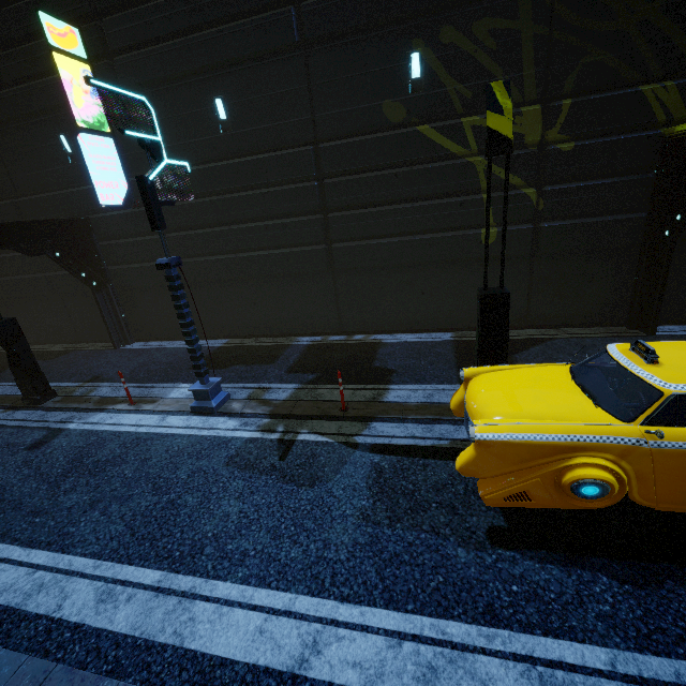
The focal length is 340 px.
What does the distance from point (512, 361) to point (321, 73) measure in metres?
9.29

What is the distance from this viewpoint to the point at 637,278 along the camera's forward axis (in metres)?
9.23

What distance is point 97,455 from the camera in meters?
7.16

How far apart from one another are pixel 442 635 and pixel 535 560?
4.81 feet

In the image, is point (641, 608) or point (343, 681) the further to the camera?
point (641, 608)

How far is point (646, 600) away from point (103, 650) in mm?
5827

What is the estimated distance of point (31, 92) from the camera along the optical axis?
11195mm

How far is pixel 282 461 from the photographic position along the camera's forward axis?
627 cm

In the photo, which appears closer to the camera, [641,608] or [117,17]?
[641,608]

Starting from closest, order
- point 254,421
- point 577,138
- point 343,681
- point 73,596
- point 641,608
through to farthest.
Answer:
1. point 343,681
2. point 641,608
3. point 73,596
4. point 254,421
5. point 577,138

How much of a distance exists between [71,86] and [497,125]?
38.1 feet

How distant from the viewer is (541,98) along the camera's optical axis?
8547mm

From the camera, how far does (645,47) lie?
7.79 m

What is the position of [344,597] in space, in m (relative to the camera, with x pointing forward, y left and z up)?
(3.96, -0.02, -2.94)

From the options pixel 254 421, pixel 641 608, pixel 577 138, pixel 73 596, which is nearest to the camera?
pixel 641 608

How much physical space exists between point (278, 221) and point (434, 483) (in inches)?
356

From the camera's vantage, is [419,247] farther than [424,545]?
Yes

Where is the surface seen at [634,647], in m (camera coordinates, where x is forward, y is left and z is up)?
(3.23, -2.74, -2.87)

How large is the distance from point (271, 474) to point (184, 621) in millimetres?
2321

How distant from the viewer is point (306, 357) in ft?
34.9

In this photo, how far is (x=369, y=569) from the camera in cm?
422

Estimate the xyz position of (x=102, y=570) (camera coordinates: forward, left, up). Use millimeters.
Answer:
(4648, 3261, -3087)

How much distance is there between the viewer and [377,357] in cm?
999
